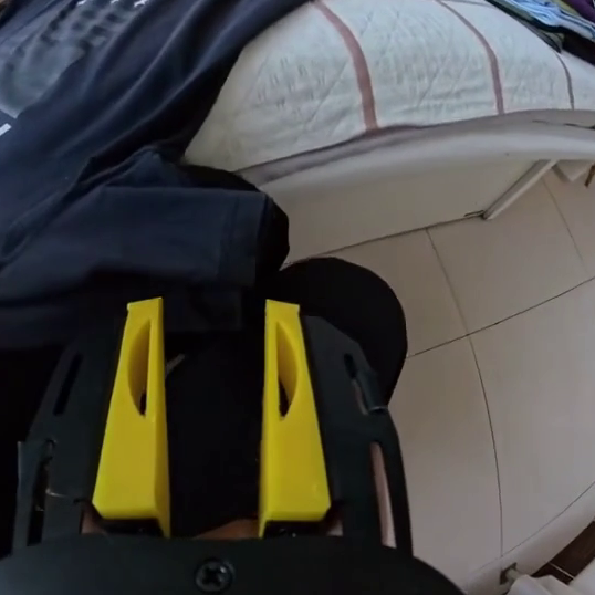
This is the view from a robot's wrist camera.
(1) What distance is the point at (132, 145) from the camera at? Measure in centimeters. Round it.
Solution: 19 centimeters
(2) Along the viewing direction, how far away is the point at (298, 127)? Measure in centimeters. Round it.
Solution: 26 centimeters
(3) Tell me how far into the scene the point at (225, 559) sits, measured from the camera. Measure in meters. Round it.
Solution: 0.04 meters
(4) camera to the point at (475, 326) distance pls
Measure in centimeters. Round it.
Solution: 76 centimeters
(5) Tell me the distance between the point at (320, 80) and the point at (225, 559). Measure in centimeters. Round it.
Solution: 31 centimeters
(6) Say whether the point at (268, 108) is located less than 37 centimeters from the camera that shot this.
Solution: yep
